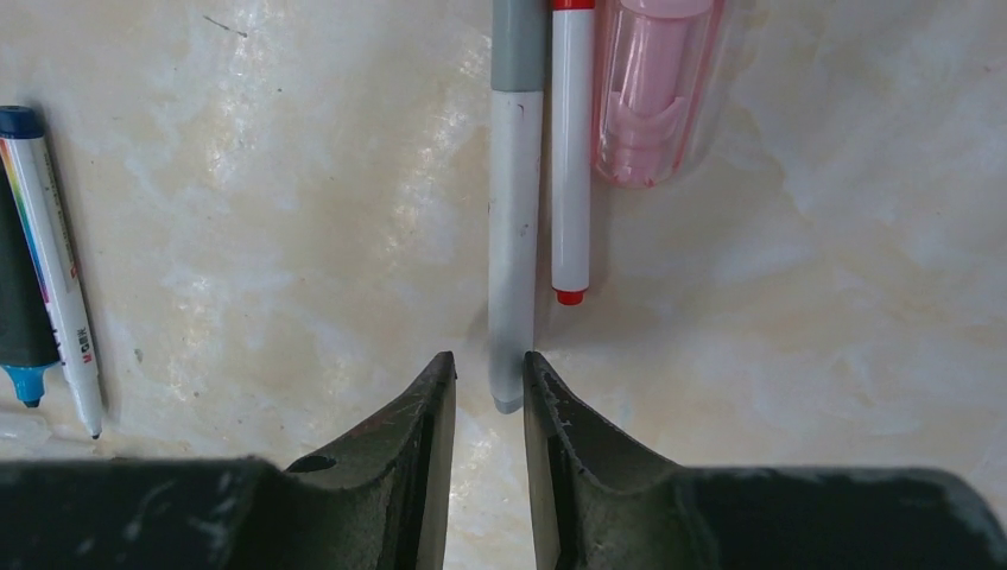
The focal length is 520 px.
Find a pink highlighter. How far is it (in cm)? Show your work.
Location: (659, 32)
Endpoints: (598, 89), (701, 95)
Size in pixels = √((701 − 598)² + (95 − 89)²) = 103 px
Actual size ≈ 2.2 cm
Depth = focal length × actual size / size in pixels = 520 × 2.2 / 103 = 11.1 cm
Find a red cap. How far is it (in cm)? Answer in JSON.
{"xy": [571, 297], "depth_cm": 13.8}
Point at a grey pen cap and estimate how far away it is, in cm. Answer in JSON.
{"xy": [530, 82], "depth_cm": 11.5}
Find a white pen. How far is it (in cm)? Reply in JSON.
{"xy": [43, 214], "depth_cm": 16.2}
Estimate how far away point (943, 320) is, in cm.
13.0
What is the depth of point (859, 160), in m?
0.118
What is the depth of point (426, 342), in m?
0.164
